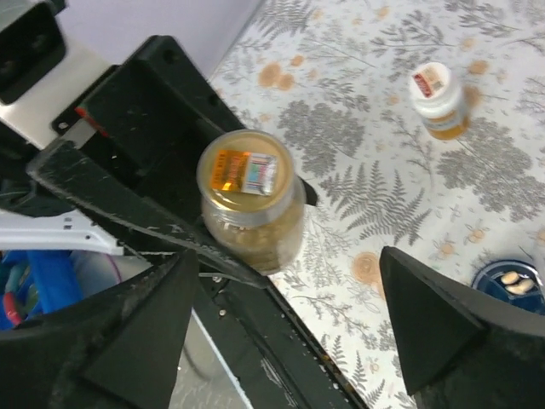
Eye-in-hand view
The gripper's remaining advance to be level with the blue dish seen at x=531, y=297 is 8.0 centimetres.
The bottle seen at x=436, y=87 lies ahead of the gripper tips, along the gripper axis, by 23.3 centimetres.
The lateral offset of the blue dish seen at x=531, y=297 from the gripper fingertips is 23.5 centimetres to the right.
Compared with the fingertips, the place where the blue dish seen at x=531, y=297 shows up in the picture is lower.
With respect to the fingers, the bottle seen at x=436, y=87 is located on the right.
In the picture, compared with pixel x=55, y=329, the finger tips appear higher.
